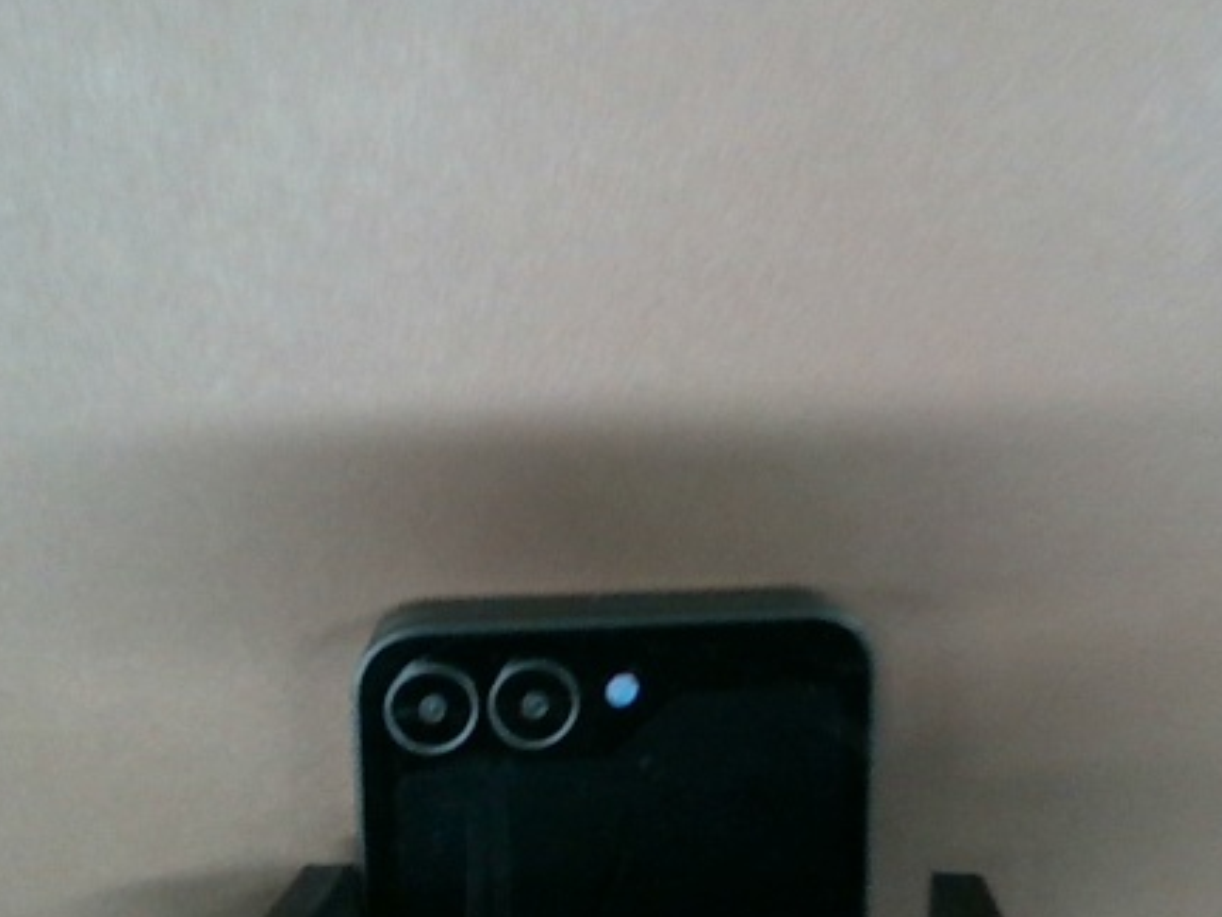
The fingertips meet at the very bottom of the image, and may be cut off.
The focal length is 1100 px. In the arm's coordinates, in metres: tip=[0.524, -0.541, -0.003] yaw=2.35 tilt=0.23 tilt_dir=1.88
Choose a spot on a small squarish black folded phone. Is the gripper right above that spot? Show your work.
Small squarish black folded phone: pixel (623, 878)
Where the gripper would land: (644, 908)
Offset right in the picture ≈ -0.004 m
Offset up in the picture ≈ 0.013 m
Picture right, in the arm's axes = (cos(yaw), sin(yaw)) = (cos(2.35), sin(2.35)) = (-0.703, 0.711)
Picture up, in the arm's axes = (-sin(yaw), cos(yaw)) = (-0.711, -0.703)
Move = offset right × picture right + offset up × picture up = -0.004 × (-0.703, 0.711) + 0.013 × (-0.711, -0.703) = (-0.006, -0.012) m
Target = tip + move = (0.524, -0.541) + (-0.006, -0.012) = (0.518, -0.553) m
Length of the move = √((-0.006)² + (-0.012)²) = 0.013 m
Lined up (within 0.02 m)? 0.013 < 0.02, so yes
